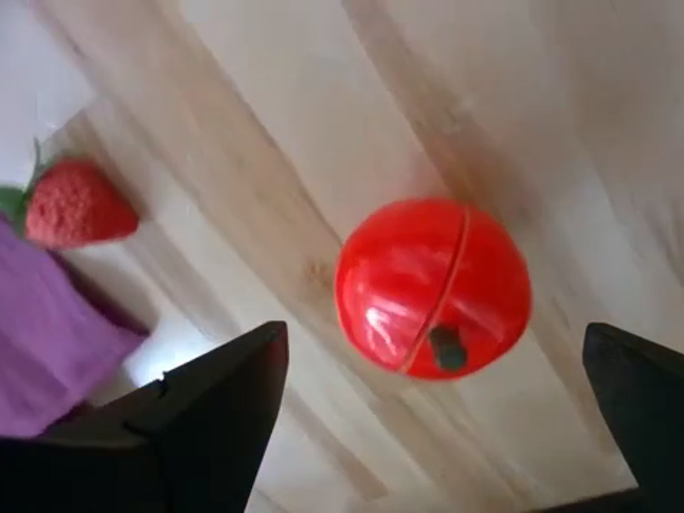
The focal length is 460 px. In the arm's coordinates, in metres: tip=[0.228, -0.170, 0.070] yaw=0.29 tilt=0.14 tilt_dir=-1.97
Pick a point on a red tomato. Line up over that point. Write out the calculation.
Red tomato: pixel (433, 287)
Going straight down, the gripper lands at: (439, 288)
Error right in the image ≈ -0.001 m
Error up in the image ≈ 0.000 m
Image right, in the arm's axes = (cos(yaw), sin(yaw)) = (cos(0.29), sin(0.29)) = (0.958, 0.286)
Image up, in the arm's axes = (-sin(yaw), cos(yaw)) = (-0.286, 0.958)
Move = error right * image right + error up * image up = -0.001 * (0.958, 0.286) + 0.000 * (-0.286, 0.958) = (-0.001, 0.000) m
New position = tip + move = (0.228, -0.170) + (-0.001, 0.000) = (0.227, -0.170) m
Length of the move = sqrt((-0.001)^2 + 0.000^2) = 0.001 m
Already lined up (within 0.02 m)? 0.001 < 0.02, so yes
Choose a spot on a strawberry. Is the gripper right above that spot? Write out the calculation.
Strawberry: pixel (80, 207)
Going straight down, the gripper lands at: (439, 288)
Error right in the image ≈ -0.129 m
Error up in the image ≈ 0.010 m
Image right, in the arm's axes = (cos(yaw), sin(yaw)) = (cos(0.29), sin(0.29)) = (0.958, 0.286)
Image up, in the arm's axes = (-sin(yaw), cos(yaw)) = (-0.286, 0.958)
Move = error right * image right + error up * image up = -0.129 * (0.958, 0.286) + 0.010 * (-0.286, 0.958) = (-0.126, -0.027) m
New position = tip + move = (0.228, -0.170) + (-0.126, -0.027) = (0.102, -0.197) m
Length of the move = sqrt((-0.126)^2 + (-0.027)^2) = 0.129 m
Lined up (within 0.02 m)? 0.129 >= 0.02, so no
